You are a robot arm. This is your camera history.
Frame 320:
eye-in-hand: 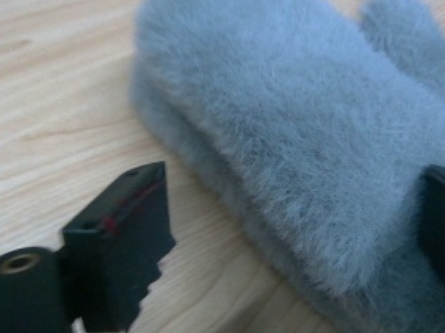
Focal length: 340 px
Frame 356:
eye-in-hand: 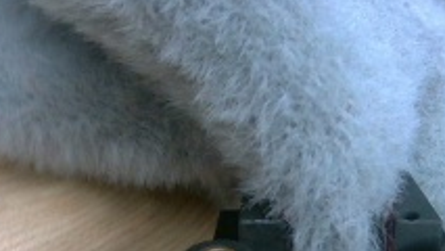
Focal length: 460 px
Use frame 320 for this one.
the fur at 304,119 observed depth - 10.9 centimeters.
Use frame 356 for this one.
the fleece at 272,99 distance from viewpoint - 7.9 centimeters.
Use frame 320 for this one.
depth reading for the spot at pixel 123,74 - 18.0 centimeters.
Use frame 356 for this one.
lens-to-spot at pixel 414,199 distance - 8.1 centimeters.
